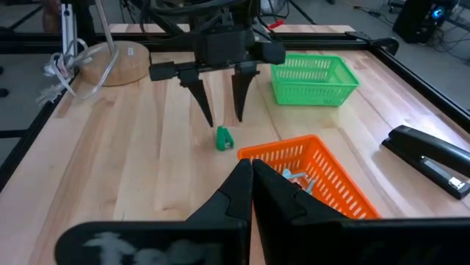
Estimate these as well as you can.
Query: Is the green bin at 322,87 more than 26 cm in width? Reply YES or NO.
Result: NO
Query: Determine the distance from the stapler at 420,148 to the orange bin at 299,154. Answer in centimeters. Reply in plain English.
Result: Just about 18.8 cm.
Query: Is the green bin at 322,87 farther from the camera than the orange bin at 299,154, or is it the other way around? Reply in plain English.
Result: I think the green bin.
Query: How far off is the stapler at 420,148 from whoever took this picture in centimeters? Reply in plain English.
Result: Depth: 34.6 cm.
